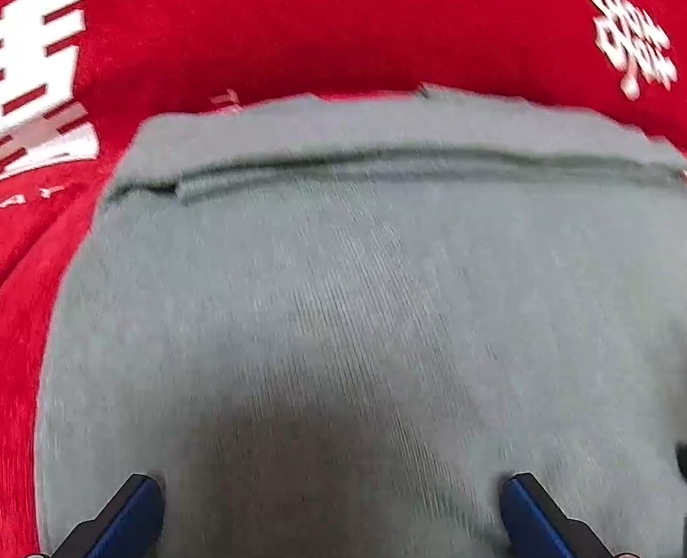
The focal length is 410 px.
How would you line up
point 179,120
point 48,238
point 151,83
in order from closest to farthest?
point 48,238
point 179,120
point 151,83

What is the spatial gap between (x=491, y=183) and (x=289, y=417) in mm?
156

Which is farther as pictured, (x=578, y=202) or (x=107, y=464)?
(x=578, y=202)

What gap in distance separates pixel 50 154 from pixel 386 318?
54.6cm

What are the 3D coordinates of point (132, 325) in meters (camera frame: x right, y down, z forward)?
(-0.075, 0.014, 0.132)

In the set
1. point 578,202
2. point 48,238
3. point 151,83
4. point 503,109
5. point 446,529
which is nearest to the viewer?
point 446,529

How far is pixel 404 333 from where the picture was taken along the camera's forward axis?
0.429 feet

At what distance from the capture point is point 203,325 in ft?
0.437

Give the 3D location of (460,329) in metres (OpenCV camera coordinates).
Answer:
(0.039, 0.016, 0.132)

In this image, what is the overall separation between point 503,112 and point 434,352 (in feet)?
0.977

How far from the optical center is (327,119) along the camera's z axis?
28.0cm

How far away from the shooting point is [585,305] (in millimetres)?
139

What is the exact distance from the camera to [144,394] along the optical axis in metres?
0.115

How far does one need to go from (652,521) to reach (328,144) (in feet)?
0.709

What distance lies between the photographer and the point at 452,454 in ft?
0.340

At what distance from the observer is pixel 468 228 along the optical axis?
0.167 meters

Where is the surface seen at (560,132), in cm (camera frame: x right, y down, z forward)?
(17.8, -13.0, 29.3)

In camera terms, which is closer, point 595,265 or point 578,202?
point 595,265

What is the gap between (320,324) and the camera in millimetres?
133

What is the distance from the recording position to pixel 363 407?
0.113 meters

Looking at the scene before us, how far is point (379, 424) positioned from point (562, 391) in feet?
0.203

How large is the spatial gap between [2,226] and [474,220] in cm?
37.6

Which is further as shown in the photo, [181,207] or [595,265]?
[181,207]
